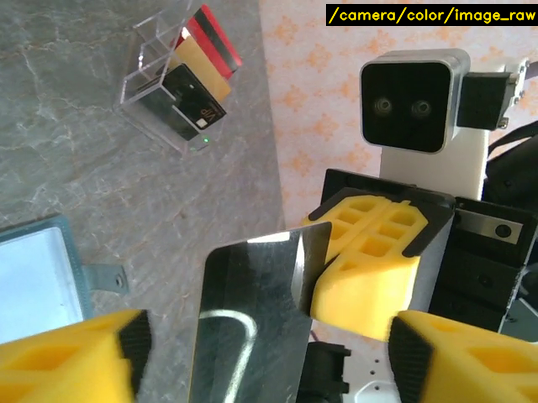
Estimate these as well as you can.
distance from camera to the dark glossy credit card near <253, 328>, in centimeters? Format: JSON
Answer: {"answer_cm": 9.3}
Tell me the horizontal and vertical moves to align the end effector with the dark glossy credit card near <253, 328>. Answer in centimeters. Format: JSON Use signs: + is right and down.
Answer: {"right_cm": -0.4, "down_cm": 0.0}
